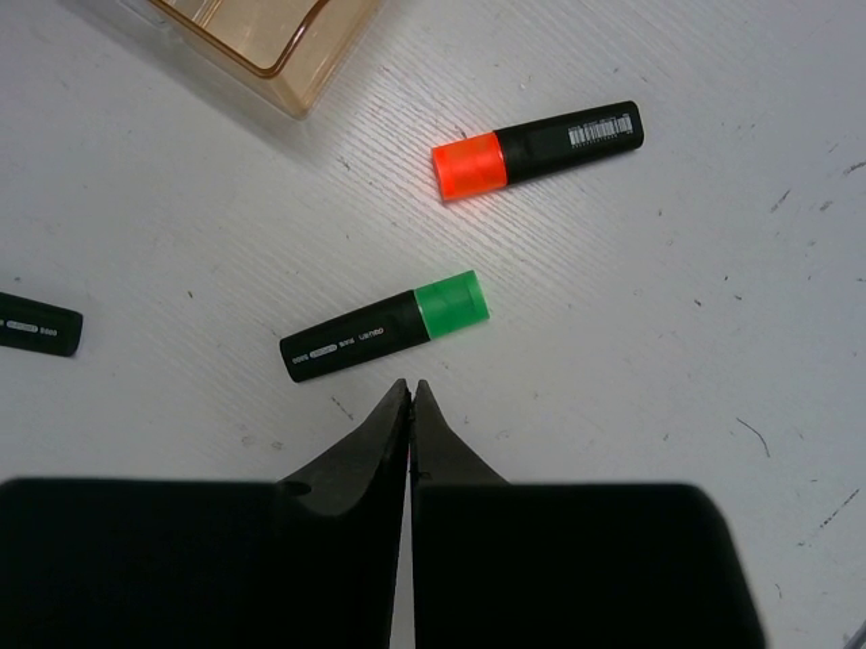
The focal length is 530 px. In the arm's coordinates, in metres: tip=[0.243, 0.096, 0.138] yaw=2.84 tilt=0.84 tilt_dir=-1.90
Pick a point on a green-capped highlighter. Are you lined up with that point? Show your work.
Green-capped highlighter: pixel (386, 327)
Spot straight below the gripper: (413, 352)
Error right in the picture ≈ -0.013 m
Error up in the picture ≈ 0.013 m
Picture right, in the arm's axes = (cos(yaw), sin(yaw)) = (cos(2.84), sin(2.84)) = (-0.955, 0.297)
Picture up, in the arm's axes = (-sin(yaw), cos(yaw)) = (-0.297, -0.955)
Move = error right · picture right + error up · picture up = -0.013 · (-0.955, 0.297) + 0.013 · (-0.297, -0.955) = (0.009, -0.016) m
Goal = tip + move = (0.243, 0.096) + (0.009, -0.016) = (0.252, 0.080) m
Length of the move = √(0.009² + (-0.016)²) = 0.018 m
Lined up (within 0.02 m)? 0.018 < 0.02, so yes
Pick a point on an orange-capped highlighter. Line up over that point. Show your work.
Orange-capped highlighter: pixel (537, 148)
Spot straight below the gripper: (413, 352)
Error right in the picture ≈ 0.060 m
Error up in the picture ≈ 0.100 m
Picture right, in the arm's axes = (cos(yaw), sin(yaw)) = (cos(2.84), sin(2.84)) = (-0.955, 0.297)
Picture up, in the arm's axes = (-sin(yaw), cos(yaw)) = (-0.297, -0.955)
Move = error right · picture right + error up · picture up = 0.060 · (-0.955, 0.297) + 0.100 · (-0.297, -0.955) = (-0.087, -0.078) m
Goal = tip + move = (0.243, 0.096) + (-0.087, -0.078) = (0.156, 0.018) m
Length of the move = √((-0.087)² + (-0.078)²) = 0.117 m
Lined up already (within 0.02 m)? 0.117 ≥ 0.02, so no
